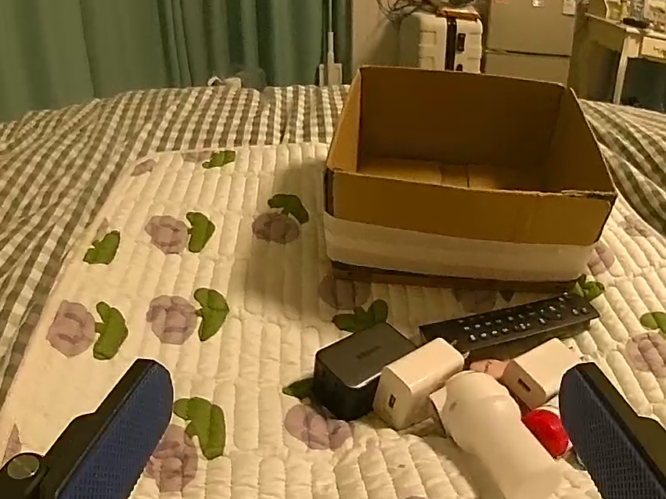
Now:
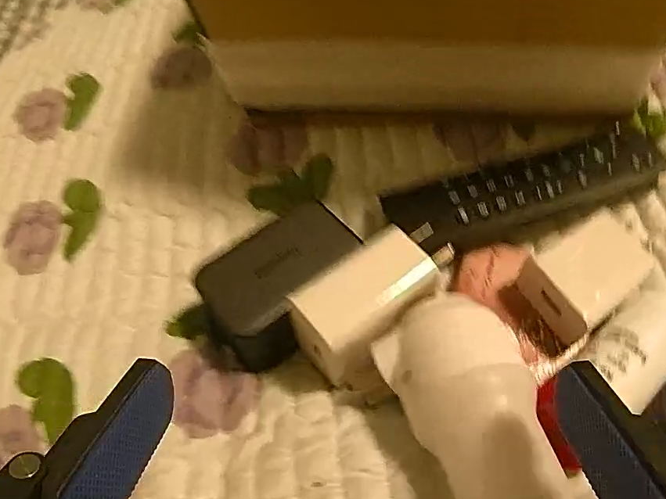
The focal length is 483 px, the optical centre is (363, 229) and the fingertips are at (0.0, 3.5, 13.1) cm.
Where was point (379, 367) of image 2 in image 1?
[435, 404]
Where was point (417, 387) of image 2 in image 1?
[461, 410]
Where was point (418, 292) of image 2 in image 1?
[454, 369]
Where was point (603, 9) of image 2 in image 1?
[560, 223]
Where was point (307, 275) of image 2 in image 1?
[388, 360]
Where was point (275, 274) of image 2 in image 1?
[369, 357]
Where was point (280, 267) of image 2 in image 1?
[372, 354]
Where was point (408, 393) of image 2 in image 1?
[452, 417]
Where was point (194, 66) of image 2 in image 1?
[288, 228]
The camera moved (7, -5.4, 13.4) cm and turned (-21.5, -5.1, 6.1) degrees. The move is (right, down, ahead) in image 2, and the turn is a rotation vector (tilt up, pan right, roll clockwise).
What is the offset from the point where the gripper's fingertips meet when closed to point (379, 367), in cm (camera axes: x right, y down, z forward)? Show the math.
Match in image 1: (435, 404)
Lens distortion: too large to triangulate
Depth ≈ 15.8 cm
Right of the camera ≈ 0.5 cm
Down from the camera ≈ 4.7 cm
Offset = (right, down, depth) - fingertips = (0.5, 4.7, 15.8) - (0.0, 3.5, 13.1) = (0.5, 1.2, 2.7) cm
Between the fingers? no
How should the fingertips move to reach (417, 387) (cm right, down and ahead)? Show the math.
Match in image 1: (461, 410)
Lens distortion: too large to triangulate
Depth ≈ 14.5 cm
Right of the camera ≈ 1.7 cm
Down from the camera ≈ 5.0 cm
Offset = (right, down, depth) - fingertips = (1.7, 5.0, 14.5) - (0.0, 3.5, 13.1) = (1.7, 1.5, 1.4) cm
Between the fingers? no
